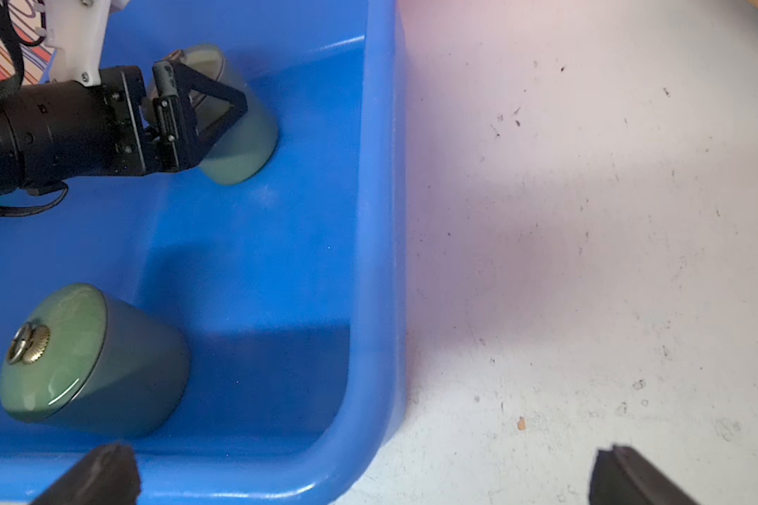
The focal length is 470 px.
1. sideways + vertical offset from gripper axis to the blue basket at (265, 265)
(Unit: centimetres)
8.7cm left, 12.0cm down
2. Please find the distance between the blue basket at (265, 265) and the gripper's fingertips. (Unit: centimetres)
29.3cm
